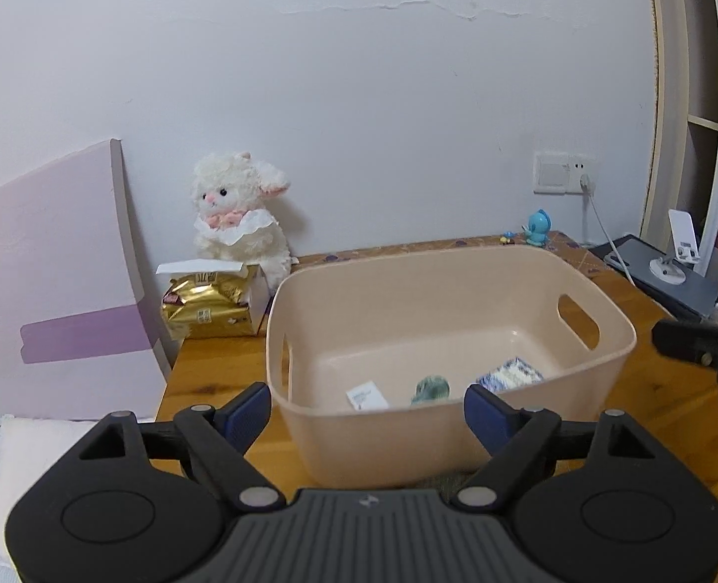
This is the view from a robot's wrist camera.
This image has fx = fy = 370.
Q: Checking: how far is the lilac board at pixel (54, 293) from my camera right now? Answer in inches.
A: 21.1
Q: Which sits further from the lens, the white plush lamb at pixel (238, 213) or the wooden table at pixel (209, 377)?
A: white plush lamb
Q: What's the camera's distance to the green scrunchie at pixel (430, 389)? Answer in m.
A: 0.310
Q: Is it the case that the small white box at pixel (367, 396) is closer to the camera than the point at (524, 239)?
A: yes
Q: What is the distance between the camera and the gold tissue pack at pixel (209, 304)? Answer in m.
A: 0.470
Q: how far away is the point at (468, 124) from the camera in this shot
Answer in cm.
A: 61.3
